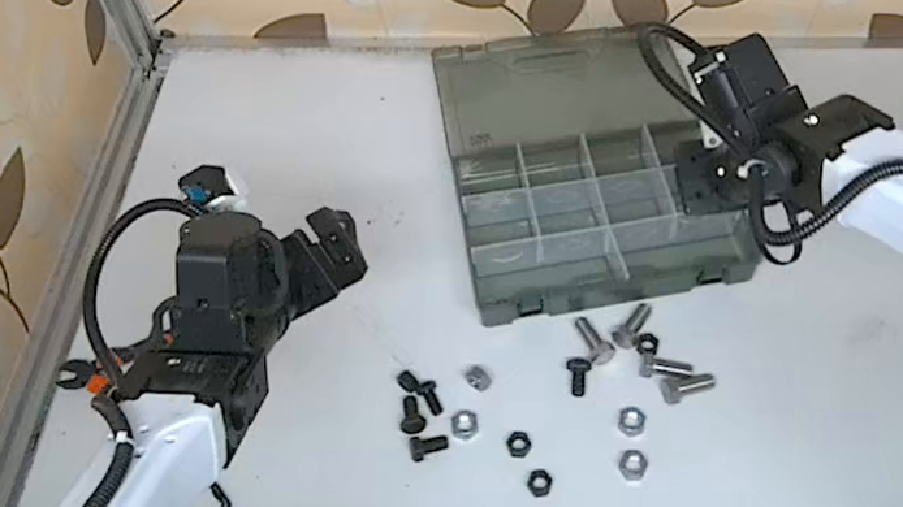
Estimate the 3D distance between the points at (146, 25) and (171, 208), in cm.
57.0
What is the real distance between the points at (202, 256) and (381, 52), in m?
0.61
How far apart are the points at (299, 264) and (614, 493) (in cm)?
36.0
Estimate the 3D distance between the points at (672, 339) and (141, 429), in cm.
53.9
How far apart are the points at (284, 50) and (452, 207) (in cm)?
36.2
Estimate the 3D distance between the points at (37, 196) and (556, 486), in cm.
63.4
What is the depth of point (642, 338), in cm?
96.1
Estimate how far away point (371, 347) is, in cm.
97.2
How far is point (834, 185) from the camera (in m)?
0.63
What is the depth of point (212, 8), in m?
1.23
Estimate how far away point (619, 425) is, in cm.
90.8
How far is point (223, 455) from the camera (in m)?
0.61
